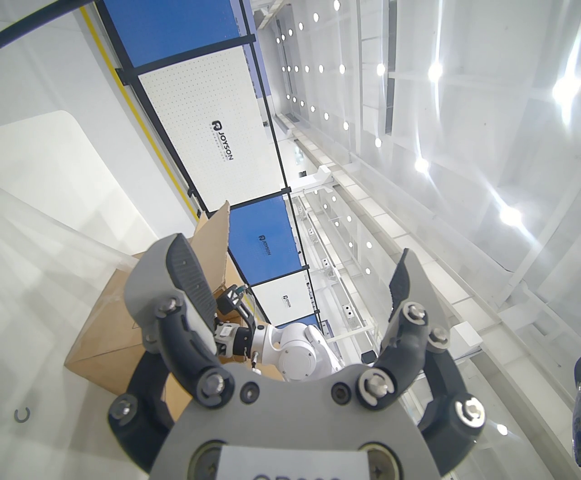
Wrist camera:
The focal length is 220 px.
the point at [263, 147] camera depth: 92.7 inches
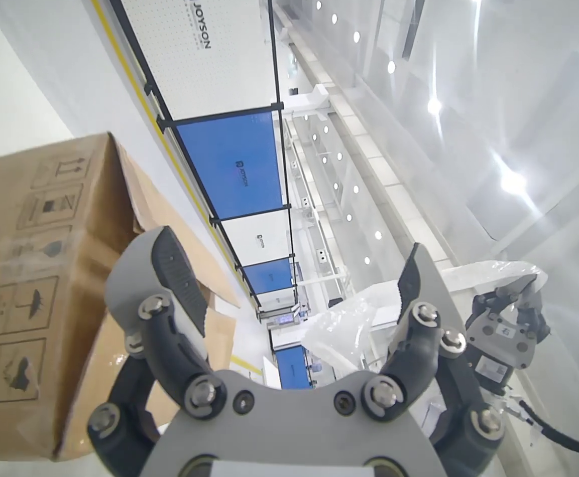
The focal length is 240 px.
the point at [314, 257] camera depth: 259.1 inches
